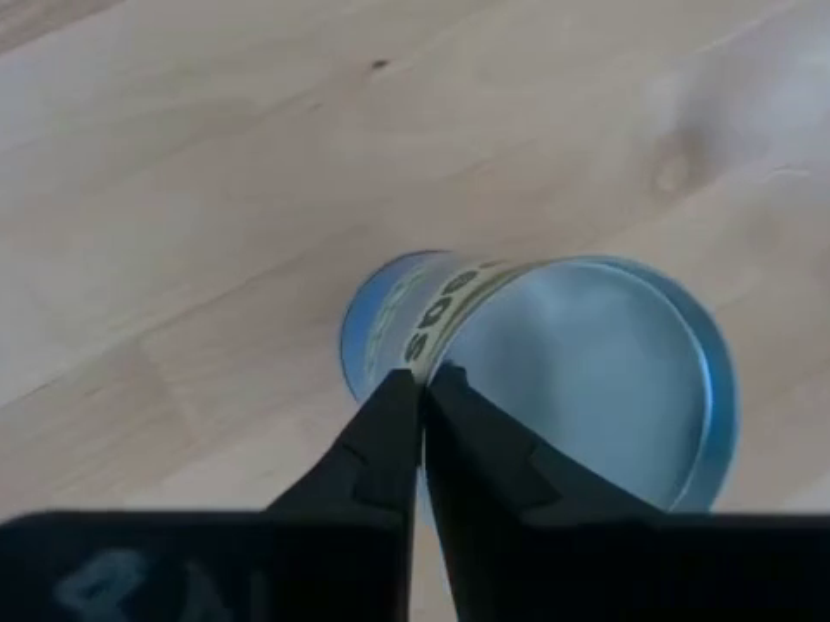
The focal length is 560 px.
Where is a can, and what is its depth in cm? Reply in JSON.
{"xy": [585, 342], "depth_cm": 12.1}
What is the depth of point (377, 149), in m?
0.18
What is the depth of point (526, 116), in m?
0.18
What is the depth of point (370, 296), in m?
0.18
